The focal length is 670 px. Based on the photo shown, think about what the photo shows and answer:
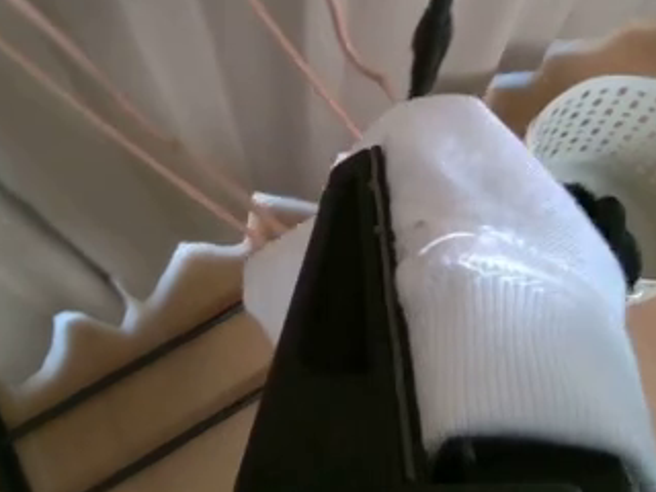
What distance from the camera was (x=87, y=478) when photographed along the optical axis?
1259 mm

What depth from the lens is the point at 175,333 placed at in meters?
1.35

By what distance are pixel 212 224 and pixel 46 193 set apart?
16.86 inches

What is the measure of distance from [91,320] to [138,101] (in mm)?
657

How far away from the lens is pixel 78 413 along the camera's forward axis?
1.30 m

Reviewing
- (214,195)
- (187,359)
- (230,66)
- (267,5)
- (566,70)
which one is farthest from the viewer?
(566,70)

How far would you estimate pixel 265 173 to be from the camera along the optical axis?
1.31 meters

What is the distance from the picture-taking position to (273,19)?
0.84 metres

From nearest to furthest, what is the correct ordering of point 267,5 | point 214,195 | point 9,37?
point 9,37 → point 267,5 → point 214,195

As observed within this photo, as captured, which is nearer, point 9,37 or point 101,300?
point 9,37

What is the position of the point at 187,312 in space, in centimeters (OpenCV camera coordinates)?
(-28.1, 13.1, 136.7)

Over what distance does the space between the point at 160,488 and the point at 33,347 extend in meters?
0.35

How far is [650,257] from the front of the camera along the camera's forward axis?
1374 millimetres

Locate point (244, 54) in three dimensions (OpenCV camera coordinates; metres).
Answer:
(-0.115, -0.266, 0.919)

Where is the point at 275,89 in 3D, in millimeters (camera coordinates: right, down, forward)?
(-79, -239, 1011)

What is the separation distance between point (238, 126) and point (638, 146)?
79.9 centimetres

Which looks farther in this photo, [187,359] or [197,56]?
[187,359]

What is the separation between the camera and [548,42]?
146.7 centimetres

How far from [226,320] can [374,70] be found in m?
0.57

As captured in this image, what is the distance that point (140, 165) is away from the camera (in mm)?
1038

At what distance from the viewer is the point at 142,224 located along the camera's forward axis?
1164mm

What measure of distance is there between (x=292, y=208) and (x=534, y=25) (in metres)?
0.63
